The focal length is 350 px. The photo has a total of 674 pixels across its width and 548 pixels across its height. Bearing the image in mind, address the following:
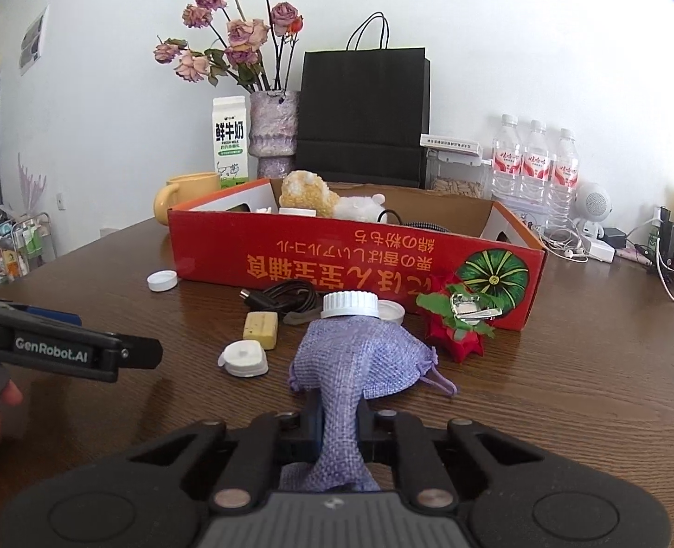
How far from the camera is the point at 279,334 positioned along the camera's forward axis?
23.8 centimetres

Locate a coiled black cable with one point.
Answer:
(284, 294)

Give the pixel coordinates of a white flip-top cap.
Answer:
(244, 359)

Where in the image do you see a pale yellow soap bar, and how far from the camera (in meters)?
(260, 329), 0.221 meters

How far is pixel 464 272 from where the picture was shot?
0.243 meters

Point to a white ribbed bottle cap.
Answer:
[349,305]

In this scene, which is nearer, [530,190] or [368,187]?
[368,187]

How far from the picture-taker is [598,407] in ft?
0.543

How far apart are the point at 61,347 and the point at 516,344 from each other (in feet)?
0.945

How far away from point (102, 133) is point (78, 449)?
1309mm

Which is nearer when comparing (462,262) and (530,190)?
(462,262)

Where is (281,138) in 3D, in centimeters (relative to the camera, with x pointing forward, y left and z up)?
(67.5, 11.3, 28.4)

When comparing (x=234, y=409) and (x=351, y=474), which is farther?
(x=234, y=409)

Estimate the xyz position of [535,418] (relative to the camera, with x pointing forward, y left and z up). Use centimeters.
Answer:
(16.2, -11.6, -8.0)

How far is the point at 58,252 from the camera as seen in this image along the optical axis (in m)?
1.397

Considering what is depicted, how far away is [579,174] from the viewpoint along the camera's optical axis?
1.881 ft

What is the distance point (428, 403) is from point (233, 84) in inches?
34.96

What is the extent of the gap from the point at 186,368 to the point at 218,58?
72.4cm

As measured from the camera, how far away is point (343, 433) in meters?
0.097

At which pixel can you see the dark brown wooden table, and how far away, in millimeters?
(590, 375), 196 millimeters

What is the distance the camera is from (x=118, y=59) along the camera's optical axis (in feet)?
2.824

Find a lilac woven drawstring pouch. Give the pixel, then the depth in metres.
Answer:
(358,352), 0.122 metres

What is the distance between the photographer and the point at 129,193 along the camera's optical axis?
1.044 m
